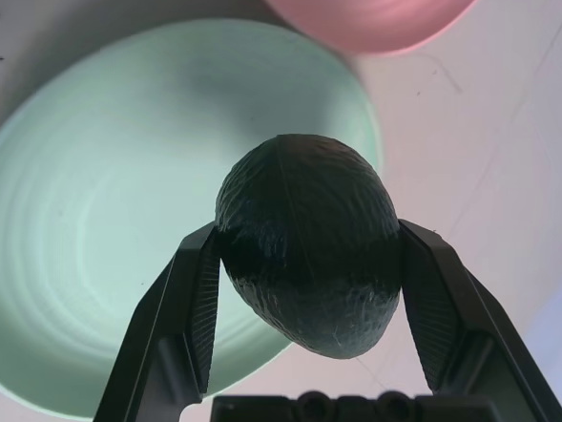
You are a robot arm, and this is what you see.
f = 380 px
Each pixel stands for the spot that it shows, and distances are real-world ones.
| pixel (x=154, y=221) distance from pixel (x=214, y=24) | 8.4 centimeters |
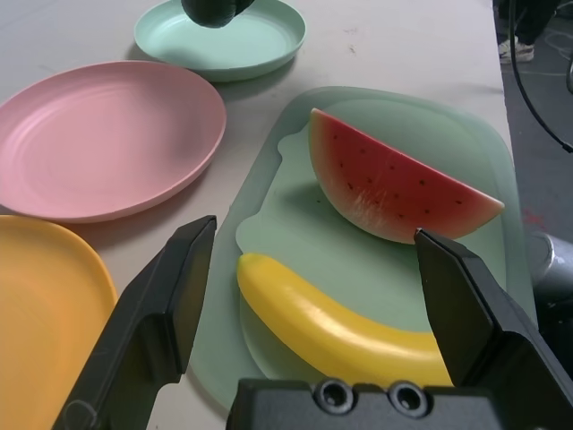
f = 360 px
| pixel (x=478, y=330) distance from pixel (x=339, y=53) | 41.1 centimeters |
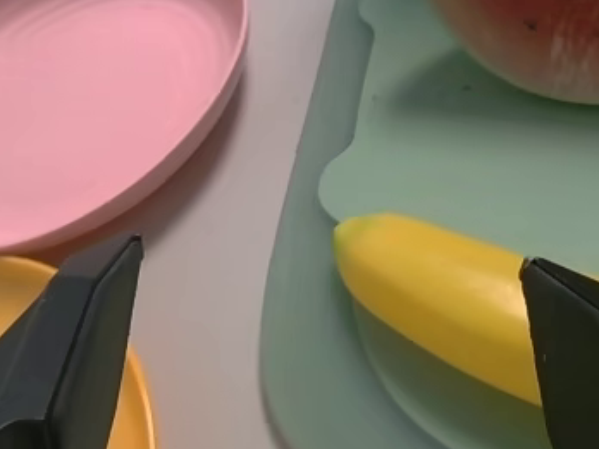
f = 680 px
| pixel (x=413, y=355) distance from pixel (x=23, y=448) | 13.6 centimeters |
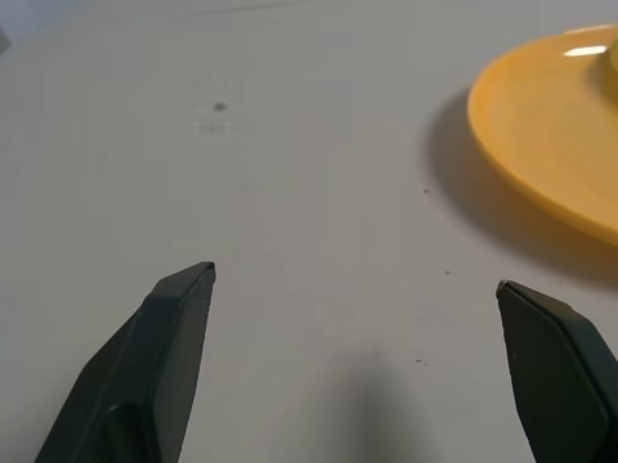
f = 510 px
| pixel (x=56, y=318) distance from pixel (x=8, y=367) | 2.3 centimeters |
